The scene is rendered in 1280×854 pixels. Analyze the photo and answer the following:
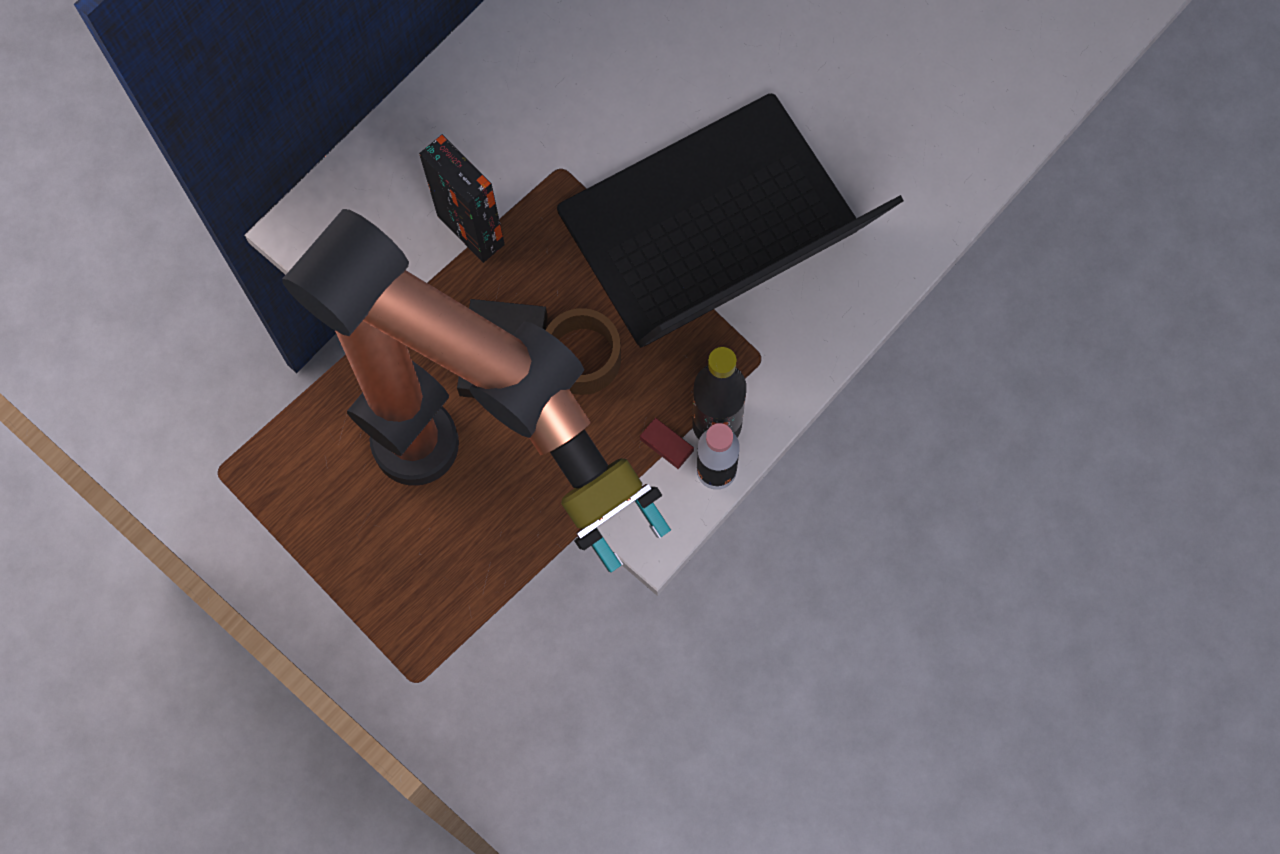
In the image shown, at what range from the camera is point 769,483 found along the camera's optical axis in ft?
9.511

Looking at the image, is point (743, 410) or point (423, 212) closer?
point (743, 410)

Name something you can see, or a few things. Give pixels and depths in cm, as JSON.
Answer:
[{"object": "block", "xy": [666, 443], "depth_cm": 221.9}]

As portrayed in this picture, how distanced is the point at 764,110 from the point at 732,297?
270 mm

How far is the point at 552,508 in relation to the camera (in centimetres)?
221.6

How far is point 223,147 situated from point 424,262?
283 millimetres

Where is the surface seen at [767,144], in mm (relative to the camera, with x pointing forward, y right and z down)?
(2340, 160, -354)

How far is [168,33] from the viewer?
203.3cm

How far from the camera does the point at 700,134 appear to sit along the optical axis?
234.5cm

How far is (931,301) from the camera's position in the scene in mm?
2985

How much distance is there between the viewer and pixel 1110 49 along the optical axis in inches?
93.95

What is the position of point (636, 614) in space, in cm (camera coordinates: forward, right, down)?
(284.1, -0.5, 28.5)

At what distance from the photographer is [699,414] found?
214.6 cm

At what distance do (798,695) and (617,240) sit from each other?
847mm

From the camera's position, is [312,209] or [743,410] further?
[312,209]

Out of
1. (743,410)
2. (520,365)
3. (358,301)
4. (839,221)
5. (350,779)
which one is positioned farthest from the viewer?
(350,779)

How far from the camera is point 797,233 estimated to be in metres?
2.302

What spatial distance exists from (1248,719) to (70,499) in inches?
71.86
